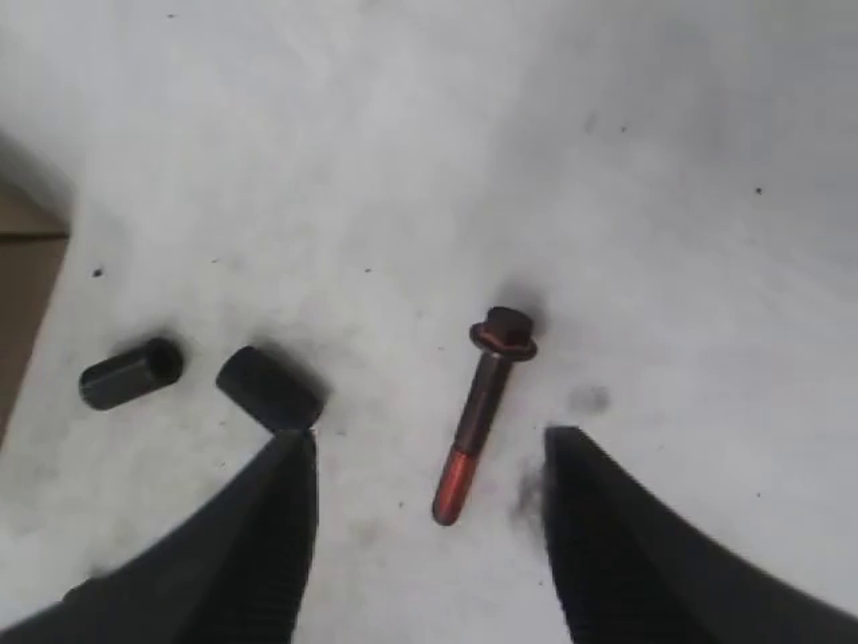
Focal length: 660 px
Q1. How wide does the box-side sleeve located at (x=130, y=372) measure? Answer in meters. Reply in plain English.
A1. Just about 0.017 metres.

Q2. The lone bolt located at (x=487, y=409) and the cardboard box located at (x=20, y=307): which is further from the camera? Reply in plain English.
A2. It would be the cardboard box.

